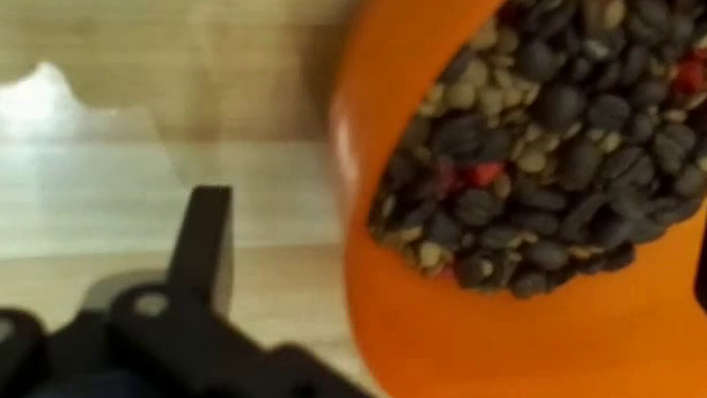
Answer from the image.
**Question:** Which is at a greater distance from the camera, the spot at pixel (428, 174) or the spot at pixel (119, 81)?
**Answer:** the spot at pixel (428, 174)

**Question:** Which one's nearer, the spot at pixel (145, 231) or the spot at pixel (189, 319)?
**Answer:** the spot at pixel (189, 319)

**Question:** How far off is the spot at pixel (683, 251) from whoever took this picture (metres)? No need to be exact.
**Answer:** 0.21 meters

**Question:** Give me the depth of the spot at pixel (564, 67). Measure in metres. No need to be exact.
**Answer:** 0.17 meters

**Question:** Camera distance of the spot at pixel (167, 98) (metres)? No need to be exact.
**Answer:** 0.15 meters

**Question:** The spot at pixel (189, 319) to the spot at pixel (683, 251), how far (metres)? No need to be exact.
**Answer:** 0.14 meters

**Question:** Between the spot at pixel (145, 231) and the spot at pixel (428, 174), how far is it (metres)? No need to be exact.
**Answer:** 0.06 meters

